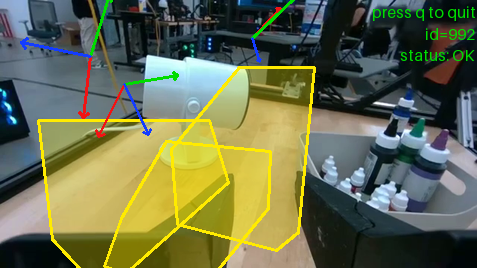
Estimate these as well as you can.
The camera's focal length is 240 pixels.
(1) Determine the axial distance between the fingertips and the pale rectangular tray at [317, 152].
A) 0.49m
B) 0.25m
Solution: B
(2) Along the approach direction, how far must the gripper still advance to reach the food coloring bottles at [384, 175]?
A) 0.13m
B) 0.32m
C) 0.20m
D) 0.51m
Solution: C
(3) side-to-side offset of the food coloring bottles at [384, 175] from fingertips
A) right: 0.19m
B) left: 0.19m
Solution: A
